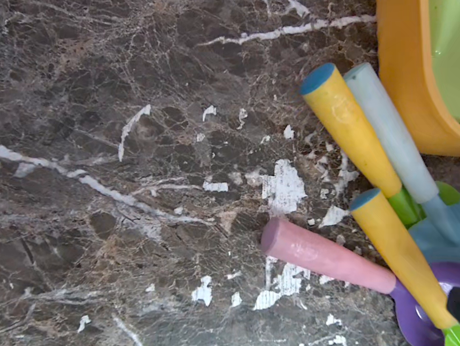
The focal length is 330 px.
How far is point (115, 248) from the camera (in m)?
0.220
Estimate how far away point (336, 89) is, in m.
0.197
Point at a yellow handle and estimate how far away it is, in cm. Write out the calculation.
Location: (373, 213)
Opposite edges: (360, 194), (449, 327)
Size in pixels = √((449 - 360)² + (327 - 194)²) = 160 px
Physical size ≈ 10.5 cm
Distance = focal length × physical size / size in pixels = 330 × 10.5 / 160 = 21.7 cm
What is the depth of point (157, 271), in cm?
22.4
